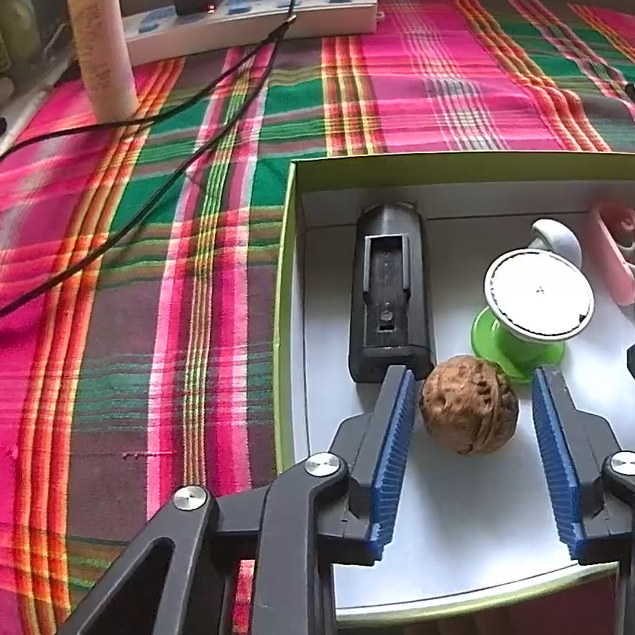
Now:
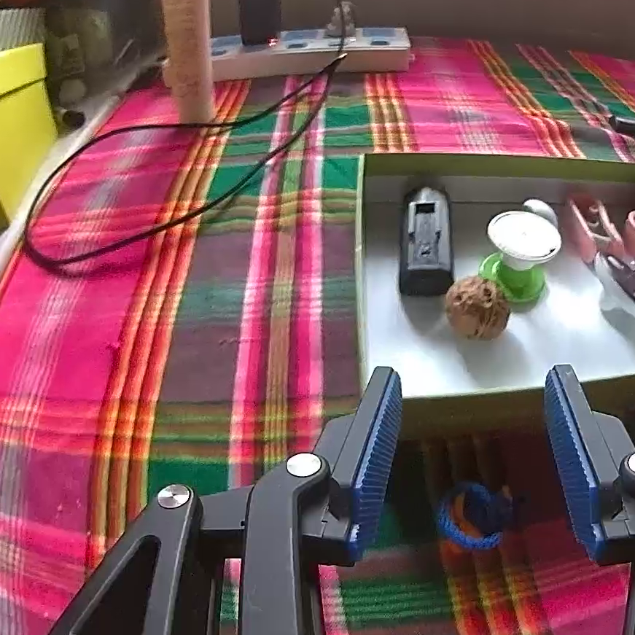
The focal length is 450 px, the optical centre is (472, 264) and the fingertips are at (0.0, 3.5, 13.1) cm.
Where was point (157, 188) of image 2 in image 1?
[59, 217]
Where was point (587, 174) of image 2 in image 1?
[615, 173]
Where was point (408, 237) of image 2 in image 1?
[362, 296]
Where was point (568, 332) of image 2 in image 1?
[593, 402]
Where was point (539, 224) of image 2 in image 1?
[560, 272]
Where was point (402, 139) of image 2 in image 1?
[363, 124]
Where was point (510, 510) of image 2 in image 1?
out of view
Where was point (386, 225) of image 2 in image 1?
[335, 265]
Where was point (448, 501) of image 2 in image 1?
out of view
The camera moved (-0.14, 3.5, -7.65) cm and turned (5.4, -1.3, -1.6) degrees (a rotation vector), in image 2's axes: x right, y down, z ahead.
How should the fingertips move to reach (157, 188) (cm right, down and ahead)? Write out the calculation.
In image 1: (59, 217)
Lens distortion: too large to triangulate
Depth by eye ≈ 24.1 cm
Right of the camera ≈ -20.8 cm
Down from the camera ≈ -5.0 cm
Offset = (right, down, depth) − fingertips = (-20.8, -5.0, 24.1) − (0.0, 3.5, 13.1) = (-20.8, -8.5, 11.0) cm
Would closing now pinch that exact spot? no
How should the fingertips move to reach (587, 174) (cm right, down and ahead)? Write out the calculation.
In image 1: (615, 173)
Lens distortion: small
With the camera's turn undone = (615, 173) rotated by (-5.4, 1.3, 1.6) degrees = (626, 220)
Shift in y = 220 − 174 = 46 px
Pixels from centre = 220 − 264 = -44 px
Depth = (focal length × move down − pixels from centre × move ahead) / shift = (450 × 3.5 − (-44) × (-7.65)) / 46 = (1575 − 336.6) / 46 = 1238.4 / 46 = 26.9 cm
Right of the camera ≈ 7.2 cm
Down from the camera ≈ -5.6 cm
Offset = (right, down, depth) − fingertips = (7.2, -5.6, 26.9) − (0.0, 3.5, 13.1) = (7.2, -9.1, 13.8) cm
Would closing now pinch that exact spot? no
